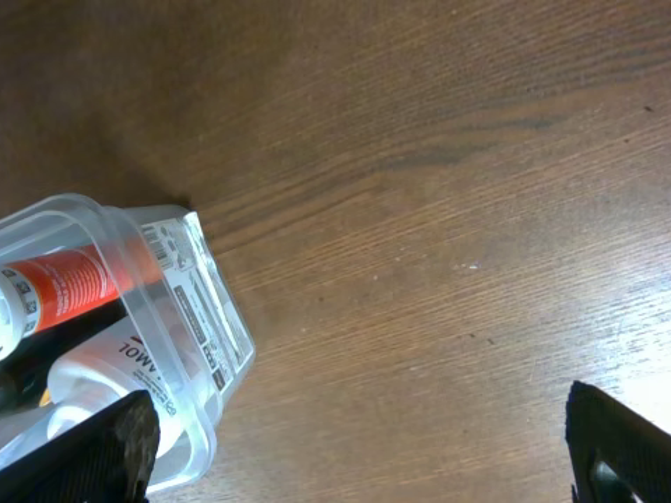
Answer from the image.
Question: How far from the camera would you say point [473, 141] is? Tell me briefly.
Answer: Depth: 244 millimeters.

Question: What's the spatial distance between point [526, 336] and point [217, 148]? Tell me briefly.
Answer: Just about 211 millimeters.

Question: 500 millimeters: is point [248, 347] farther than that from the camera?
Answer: no

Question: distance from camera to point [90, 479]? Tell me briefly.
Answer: Approximately 73 millimeters.

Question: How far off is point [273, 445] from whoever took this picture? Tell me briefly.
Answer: Somewhere near 300 millimeters.

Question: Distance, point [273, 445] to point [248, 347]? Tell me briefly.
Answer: approx 74 millimeters

